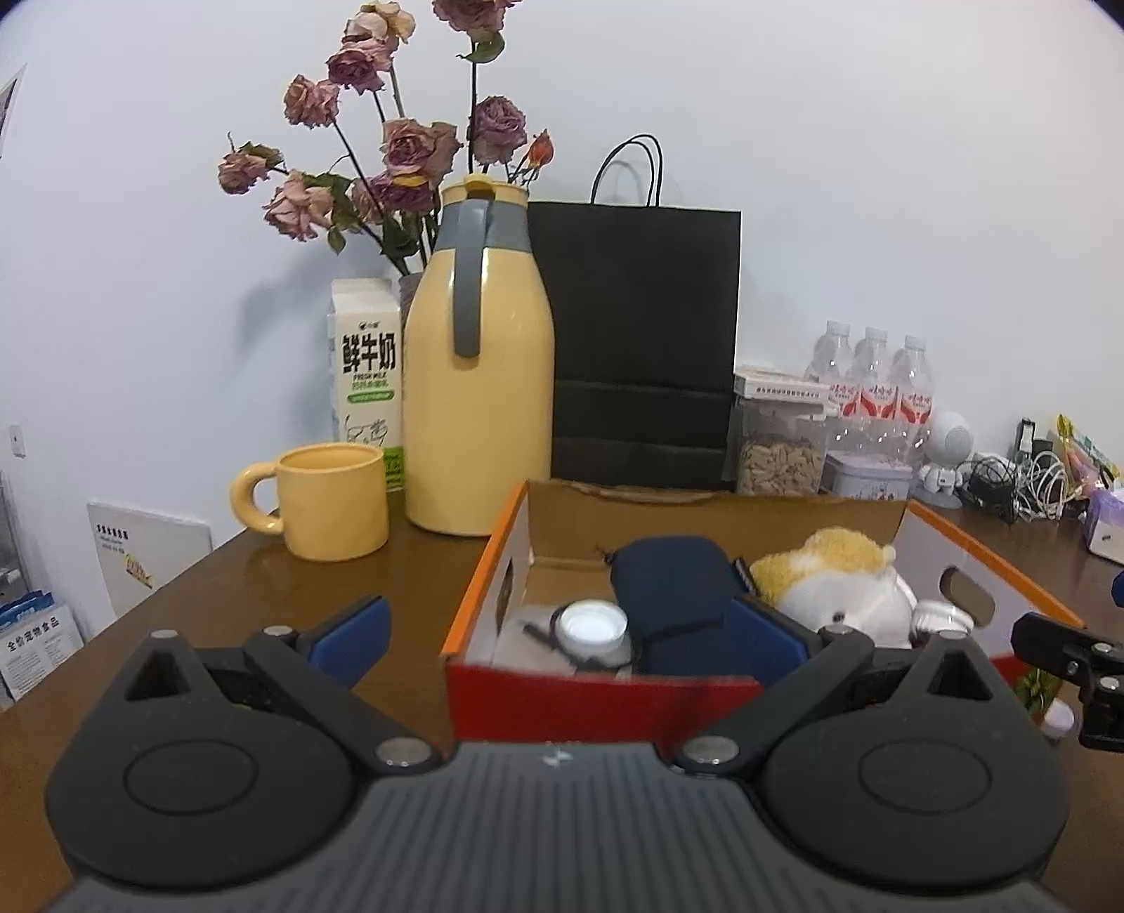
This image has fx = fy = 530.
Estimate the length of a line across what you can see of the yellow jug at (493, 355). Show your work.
Actual span ≈ 13.3 cm
Edges: (402, 355), (553, 355)
Apparent span = 553 − 402 = 151 px
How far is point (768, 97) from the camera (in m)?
0.533
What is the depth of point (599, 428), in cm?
56.7
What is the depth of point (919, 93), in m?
0.488
